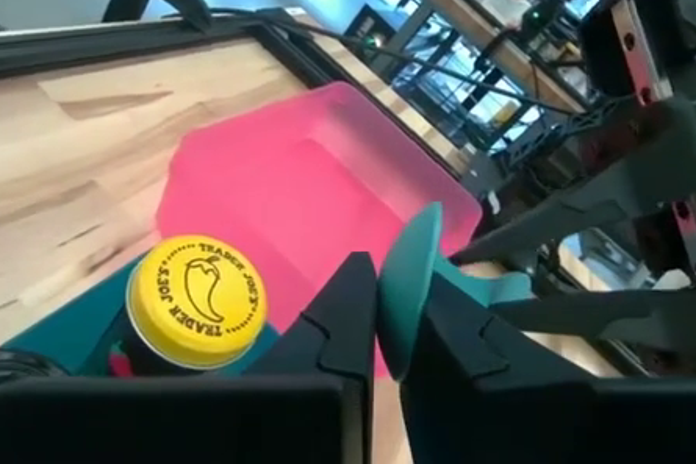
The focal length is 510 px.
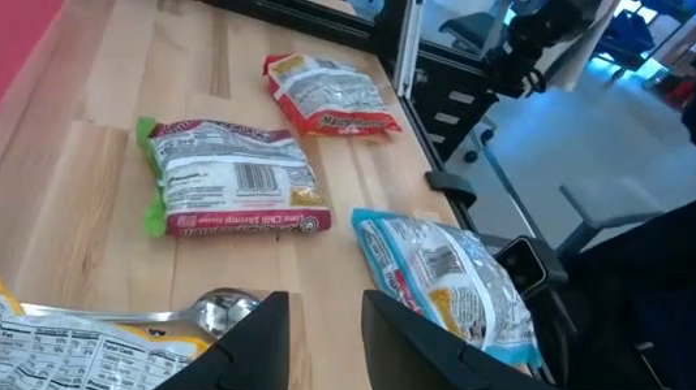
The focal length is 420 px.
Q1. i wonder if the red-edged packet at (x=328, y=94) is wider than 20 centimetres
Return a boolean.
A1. false

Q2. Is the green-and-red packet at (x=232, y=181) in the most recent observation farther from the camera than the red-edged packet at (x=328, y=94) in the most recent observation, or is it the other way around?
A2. the red-edged packet

